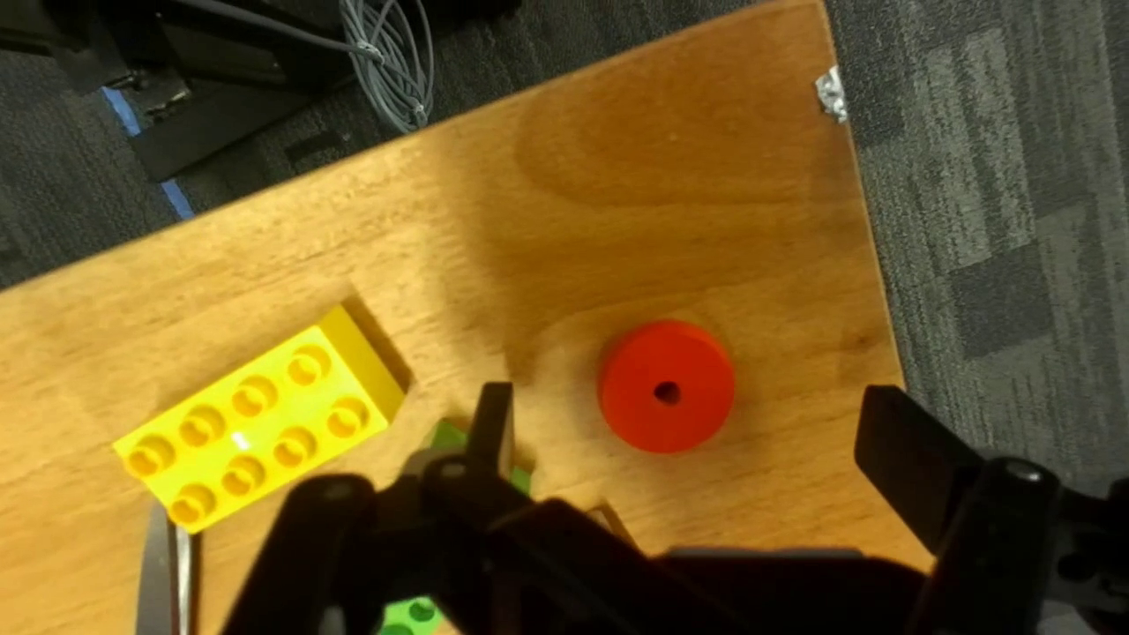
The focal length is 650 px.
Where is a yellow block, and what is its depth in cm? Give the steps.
Position in the image: (311, 398)
Edge pixels: (154, 493), (378, 357)
Span in the image = √((378 - 154)² + (493 - 357)²) = 262 px
Actual span ≈ 6.7 cm
Depth = focal length · actual span / span in the image = 650 · 6.7 / 262 = 16.6 cm
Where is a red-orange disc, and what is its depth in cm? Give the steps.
Position in the image: (668, 369)
Edge pixels: (599, 387), (734, 387)
Span in the image = 734 - 599 = 135 px
Actual span ≈ 3.5 cm
Depth = focal length · actual span / span in the image = 650 · 3.5 / 135 = 16.9 cm
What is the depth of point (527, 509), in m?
0.098
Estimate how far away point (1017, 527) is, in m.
0.093
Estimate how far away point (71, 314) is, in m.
0.171
